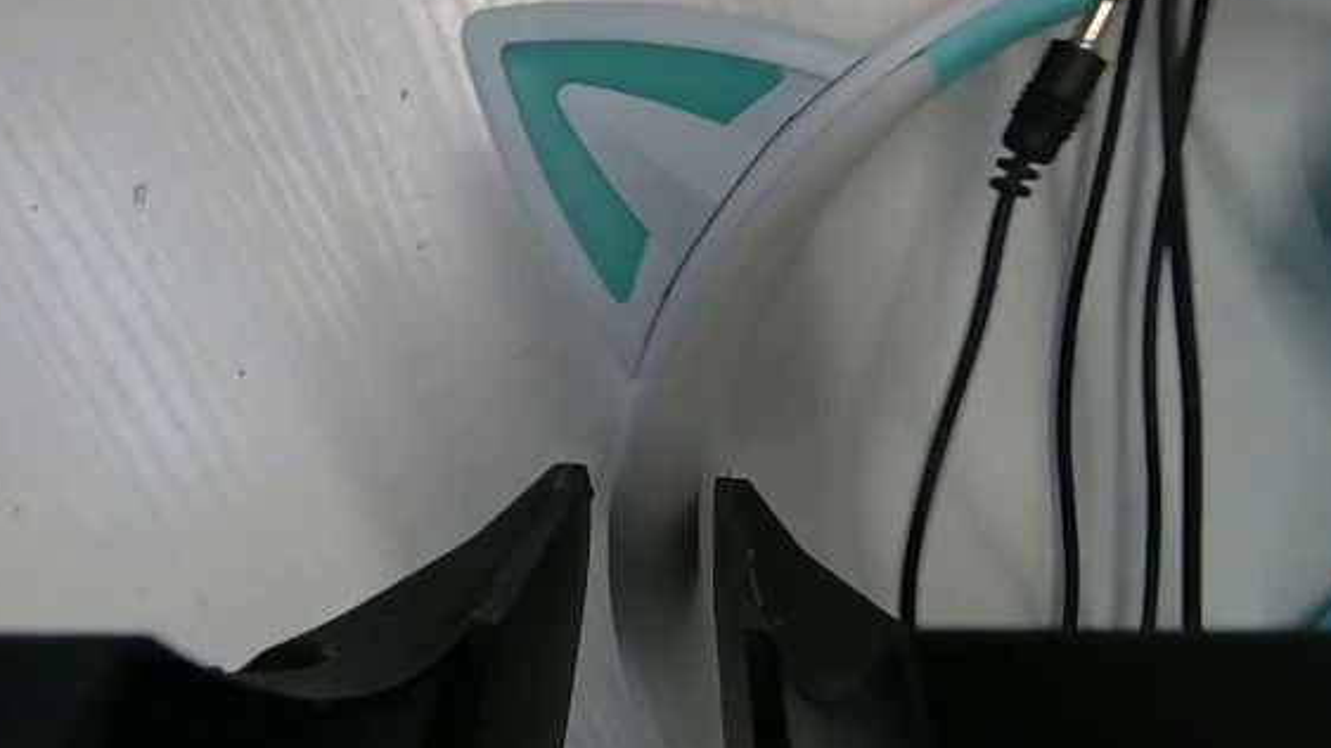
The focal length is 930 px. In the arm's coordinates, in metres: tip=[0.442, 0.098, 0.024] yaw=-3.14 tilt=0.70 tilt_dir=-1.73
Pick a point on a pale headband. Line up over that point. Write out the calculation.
Pale headband: at (761, 214)
Going straight down, the gripper lands at: (644, 491)
Error right in the picture ~ 0.013 m
Error up in the picture ~ 0.044 m
Picture right, in the arm's axes = (cos(yaw), sin(yaw)) = (cos(-3.14), sin(-3.14)) = (-1.000, -0.002)
Picture up, in the arm's axes = (-sin(yaw), cos(yaw)) = (0.002, -1.000)
Move = error right * picture right + error up * picture up = 0.013 * (-1.000, -0.002) + 0.044 * (0.002, -1.000) = (-0.013, -0.044) m
Goal = tip + move = (0.442, 0.098) + (-0.013, -0.044) = (0.429, 0.054) m
Distance to move = sqrt((-0.013)**2 + (-0.044)**2) = 0.046 m
Lined up to begin with (within 0.02 m)? 0.046 >= 0.02, so no
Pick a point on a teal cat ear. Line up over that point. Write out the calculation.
Teal cat ear: at (600, 133)
Going straight down, the gripper lands at: (644, 491)
Error right in the picture ~ -0.008 m
Error up in the picture ~ 0.054 m
Picture right, in the arm's axes = (cos(yaw), sin(yaw)) = (cos(-3.14), sin(-3.14)) = (-1.000, -0.002)
Picture up, in the arm's axes = (-sin(yaw), cos(yaw)) = (0.002, -1.000)
Move = error right * picture right + error up * picture up = -0.008 * (-1.000, -0.002) + 0.054 * (0.002, -1.000) = (0.008, -0.054) m
Goal = tip + move = (0.442, 0.098) + (0.008, -0.054) = (0.450, 0.044) m
Distance to move = sqrt(0.008**2 + (-0.054)**2) = 0.055 m
Lined up to begin with (within 0.02 m)? 0.055 >= 0.02, so no
